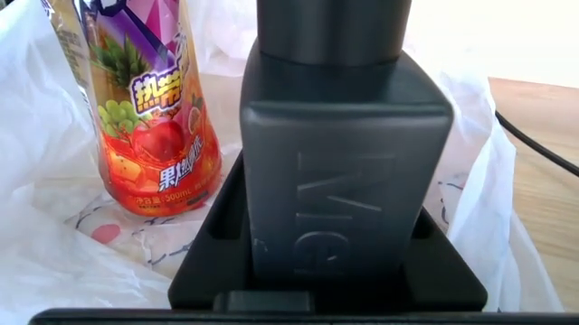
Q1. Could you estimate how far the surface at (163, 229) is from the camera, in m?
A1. 0.163 m

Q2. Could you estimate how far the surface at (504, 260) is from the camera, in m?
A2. 0.116 m

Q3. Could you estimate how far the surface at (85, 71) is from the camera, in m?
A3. 0.125 m

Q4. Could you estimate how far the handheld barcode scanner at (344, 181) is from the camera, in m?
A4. 0.057 m

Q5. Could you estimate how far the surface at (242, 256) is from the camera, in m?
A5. 0.076 m

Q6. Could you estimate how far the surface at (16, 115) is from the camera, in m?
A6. 0.140 m

